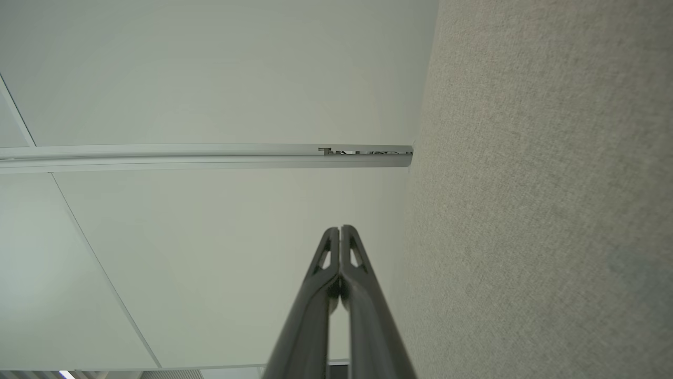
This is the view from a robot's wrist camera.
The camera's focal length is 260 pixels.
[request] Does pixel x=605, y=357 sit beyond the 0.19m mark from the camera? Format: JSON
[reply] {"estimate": false}
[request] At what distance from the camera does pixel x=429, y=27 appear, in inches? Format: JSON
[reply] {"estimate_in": 23.1}
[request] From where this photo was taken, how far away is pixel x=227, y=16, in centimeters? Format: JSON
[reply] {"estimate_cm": 56.8}
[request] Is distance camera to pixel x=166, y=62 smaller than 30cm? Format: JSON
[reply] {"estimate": false}
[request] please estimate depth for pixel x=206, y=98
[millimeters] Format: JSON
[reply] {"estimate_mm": 640}
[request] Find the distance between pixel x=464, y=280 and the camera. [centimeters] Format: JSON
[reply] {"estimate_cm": 23.3}
